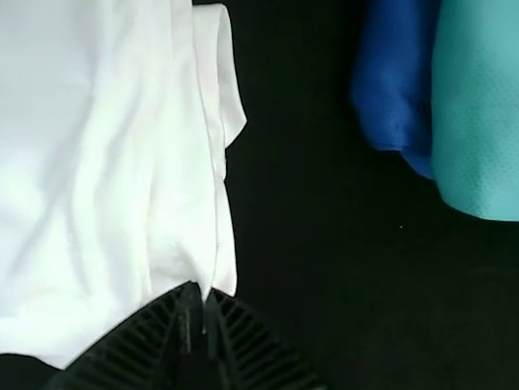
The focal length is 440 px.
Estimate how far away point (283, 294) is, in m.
0.190
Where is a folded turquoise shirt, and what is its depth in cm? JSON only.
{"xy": [490, 97], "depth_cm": 12.9}
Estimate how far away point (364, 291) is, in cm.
19.0
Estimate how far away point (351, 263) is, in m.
0.187
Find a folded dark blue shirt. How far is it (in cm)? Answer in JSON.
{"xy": [396, 89], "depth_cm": 15.1}
